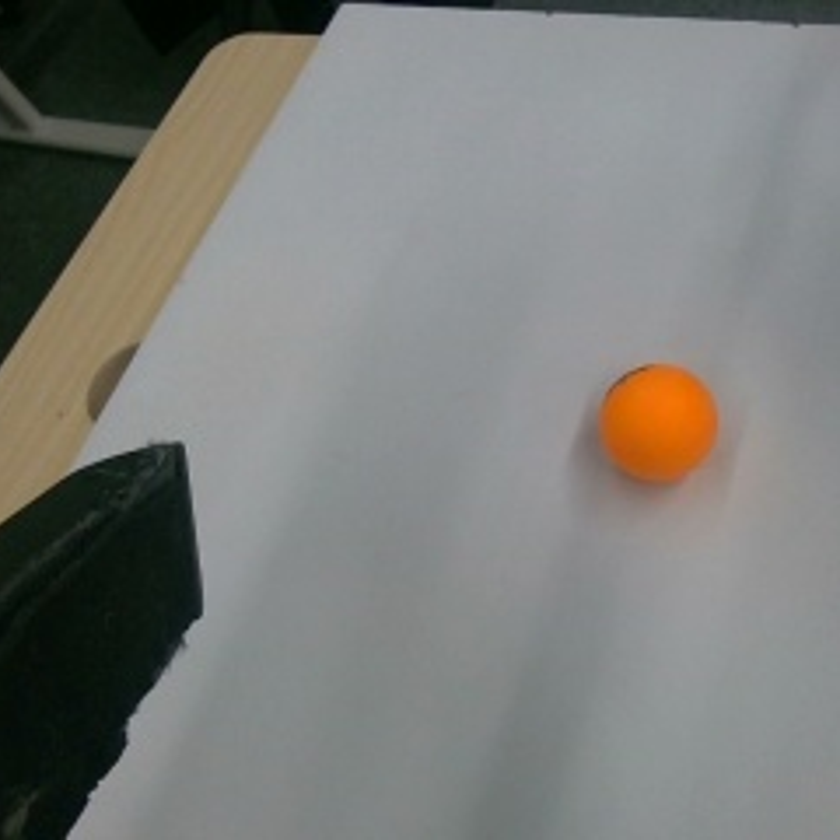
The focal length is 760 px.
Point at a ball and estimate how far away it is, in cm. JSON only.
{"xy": [659, 421], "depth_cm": 24.7}
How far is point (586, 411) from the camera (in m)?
0.29
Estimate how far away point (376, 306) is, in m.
0.34
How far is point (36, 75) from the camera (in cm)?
164.0
